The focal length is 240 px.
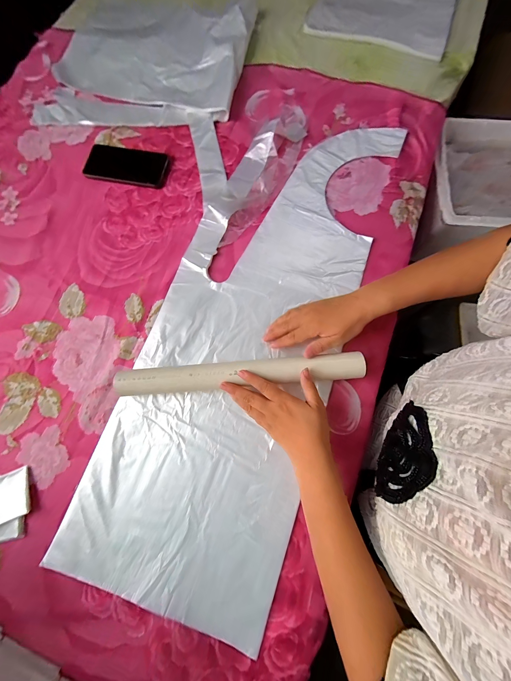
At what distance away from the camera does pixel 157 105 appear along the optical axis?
51.0cm

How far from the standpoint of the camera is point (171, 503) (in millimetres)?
346

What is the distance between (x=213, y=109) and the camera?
1.591 ft

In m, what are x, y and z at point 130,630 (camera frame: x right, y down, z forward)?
(-0.158, 0.368, 0.309)

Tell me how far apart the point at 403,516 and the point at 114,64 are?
3.016 feet

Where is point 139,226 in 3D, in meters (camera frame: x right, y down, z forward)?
(-0.216, -0.214, 0.456)

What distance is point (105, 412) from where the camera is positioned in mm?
378

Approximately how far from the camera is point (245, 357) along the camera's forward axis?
39.0 cm

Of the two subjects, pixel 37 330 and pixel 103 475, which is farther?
pixel 37 330

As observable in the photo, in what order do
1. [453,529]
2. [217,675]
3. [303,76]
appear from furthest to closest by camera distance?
1. [303,76]
2. [217,675]
3. [453,529]

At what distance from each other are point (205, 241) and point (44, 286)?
29.5 cm

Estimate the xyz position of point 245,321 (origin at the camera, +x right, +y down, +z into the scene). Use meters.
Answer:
(-0.017, -0.031, 0.405)

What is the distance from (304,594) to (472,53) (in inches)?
39.60

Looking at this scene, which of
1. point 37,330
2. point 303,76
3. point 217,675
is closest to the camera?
point 217,675

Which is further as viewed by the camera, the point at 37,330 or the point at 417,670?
the point at 37,330

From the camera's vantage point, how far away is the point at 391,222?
432 mm

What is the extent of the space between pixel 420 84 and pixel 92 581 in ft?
3.417

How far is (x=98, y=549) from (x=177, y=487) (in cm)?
12.3

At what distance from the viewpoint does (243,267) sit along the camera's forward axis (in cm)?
42.3

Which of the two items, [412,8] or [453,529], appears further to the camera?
[412,8]

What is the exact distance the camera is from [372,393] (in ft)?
1.225

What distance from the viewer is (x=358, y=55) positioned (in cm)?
52.1

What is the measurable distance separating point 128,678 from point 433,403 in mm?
474
